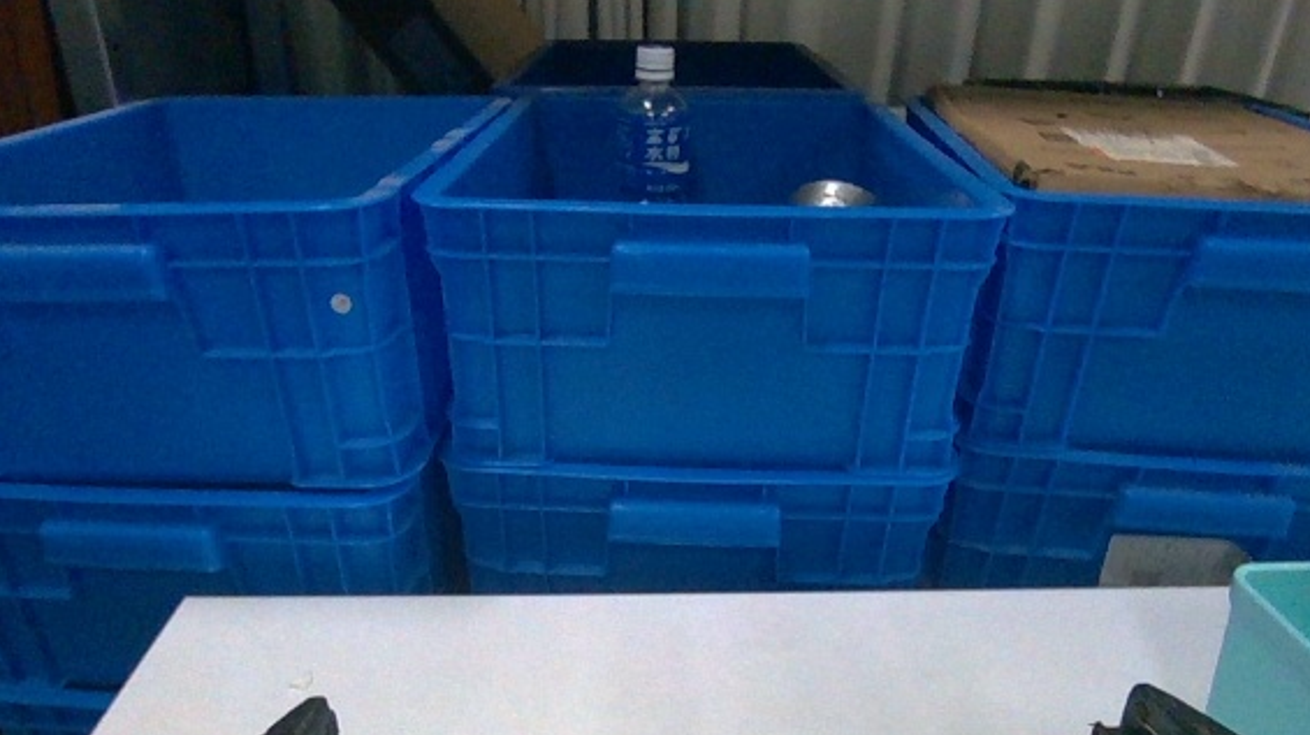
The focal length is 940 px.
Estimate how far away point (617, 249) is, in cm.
48.1
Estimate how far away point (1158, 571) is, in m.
0.629
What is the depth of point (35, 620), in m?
0.586
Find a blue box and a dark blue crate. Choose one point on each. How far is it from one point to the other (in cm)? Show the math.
Blue box: pixel (729, 330), depth ≈ 51.6 cm
Dark blue crate: pixel (1162, 325), depth ≈ 54.3 cm
Gap in the image plane ≈ 25.4 cm
Depth gap = 54.3 - 51.6 = 2.7 cm
Straight-line distance = sqrt(gap in the image plane^2 + depth gap^2) = sqrt(25.4^2 + 2.7^2) = 25.5 cm
